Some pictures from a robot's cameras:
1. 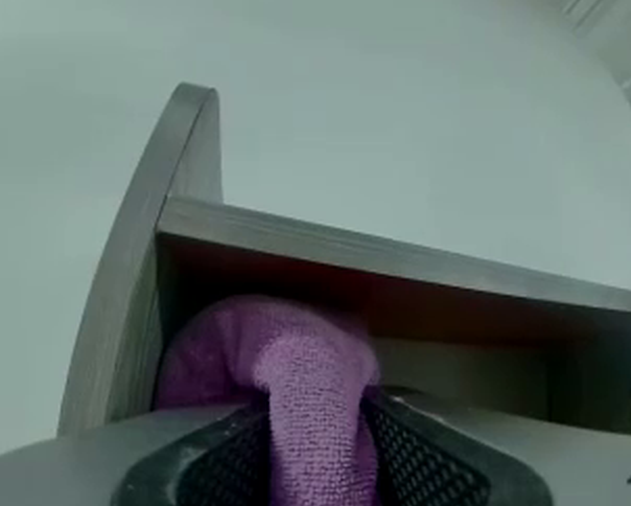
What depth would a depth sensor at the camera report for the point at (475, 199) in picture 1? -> 0.295 m
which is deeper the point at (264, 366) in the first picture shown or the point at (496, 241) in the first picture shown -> the point at (496, 241) in the first picture shown
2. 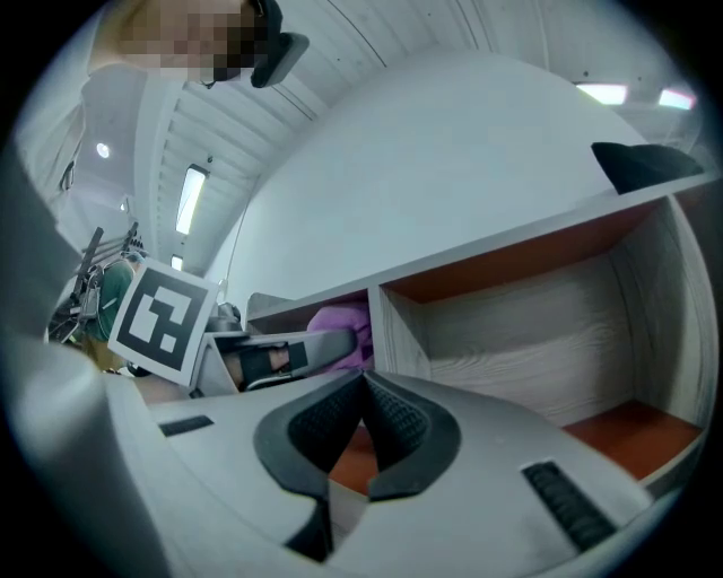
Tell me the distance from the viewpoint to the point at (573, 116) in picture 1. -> 0.443 m
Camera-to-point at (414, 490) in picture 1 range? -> 0.083 m
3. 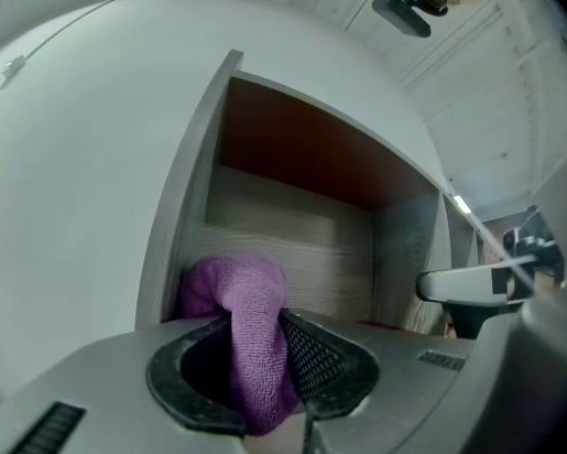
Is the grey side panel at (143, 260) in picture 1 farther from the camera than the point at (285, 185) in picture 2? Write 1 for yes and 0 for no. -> 0
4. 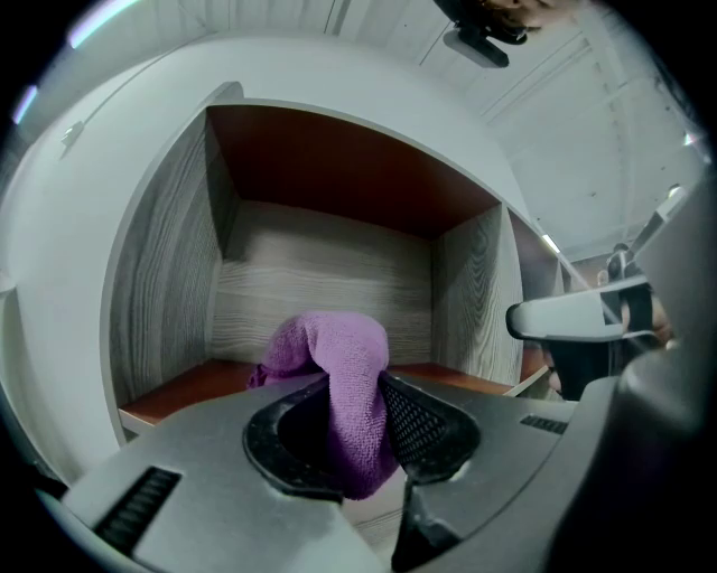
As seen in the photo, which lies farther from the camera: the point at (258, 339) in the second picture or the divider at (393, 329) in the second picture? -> the divider at (393, 329) in the second picture
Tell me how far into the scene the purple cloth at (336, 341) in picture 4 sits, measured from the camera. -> 0.085 m
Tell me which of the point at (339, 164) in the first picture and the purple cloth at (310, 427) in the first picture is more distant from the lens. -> the point at (339, 164) in the first picture
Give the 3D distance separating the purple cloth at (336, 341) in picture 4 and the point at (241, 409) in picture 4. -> 0.053 m
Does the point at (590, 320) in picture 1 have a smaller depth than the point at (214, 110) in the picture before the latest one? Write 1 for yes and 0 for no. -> 0
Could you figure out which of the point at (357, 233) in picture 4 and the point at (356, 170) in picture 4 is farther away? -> the point at (357, 233) in picture 4
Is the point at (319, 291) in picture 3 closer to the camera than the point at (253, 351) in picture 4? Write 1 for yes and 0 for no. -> 0
